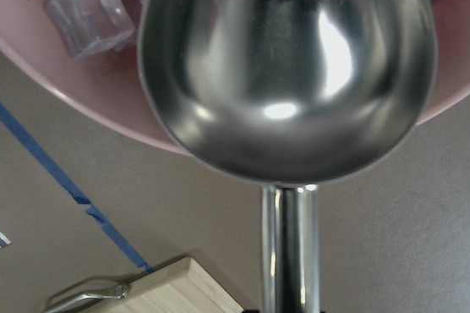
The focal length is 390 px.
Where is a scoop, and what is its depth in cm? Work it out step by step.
Position in the image: (288, 83)
Endpoints: (161, 123), (414, 123)
Size in the image = 414 − 161 = 253 px
Physical size ≈ 8.8 cm
Depth = focal length × physical size / size in the image = 390 × 8.8 / 253 = 13.6 cm
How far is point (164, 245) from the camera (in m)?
0.310
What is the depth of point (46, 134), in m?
0.262
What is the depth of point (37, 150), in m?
0.269
